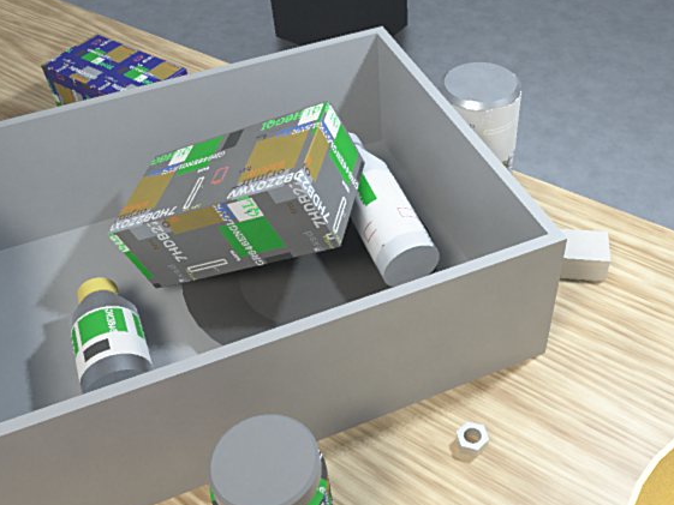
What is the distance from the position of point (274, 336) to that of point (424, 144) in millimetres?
273

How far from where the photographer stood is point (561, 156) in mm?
2136

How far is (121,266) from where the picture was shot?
0.661 meters

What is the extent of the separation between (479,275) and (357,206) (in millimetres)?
164

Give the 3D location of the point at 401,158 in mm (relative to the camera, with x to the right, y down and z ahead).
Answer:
(61, -88, 718)

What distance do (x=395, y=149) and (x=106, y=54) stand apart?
0.984 feet

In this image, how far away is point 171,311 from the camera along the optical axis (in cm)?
62.1

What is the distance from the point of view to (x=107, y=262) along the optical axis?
666 millimetres

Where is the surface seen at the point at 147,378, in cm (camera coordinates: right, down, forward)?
(-10.5, 7.0, 43.0)

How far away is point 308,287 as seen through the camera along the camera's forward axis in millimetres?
622

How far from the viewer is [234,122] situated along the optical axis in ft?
2.249

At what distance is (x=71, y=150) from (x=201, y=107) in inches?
4.39

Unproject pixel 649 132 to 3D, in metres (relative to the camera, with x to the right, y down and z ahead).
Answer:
(0.911, -0.351, 2.184)

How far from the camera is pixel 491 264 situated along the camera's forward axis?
1.540ft

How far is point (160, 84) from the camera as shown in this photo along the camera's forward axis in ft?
2.102

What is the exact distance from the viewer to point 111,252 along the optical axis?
0.674 meters
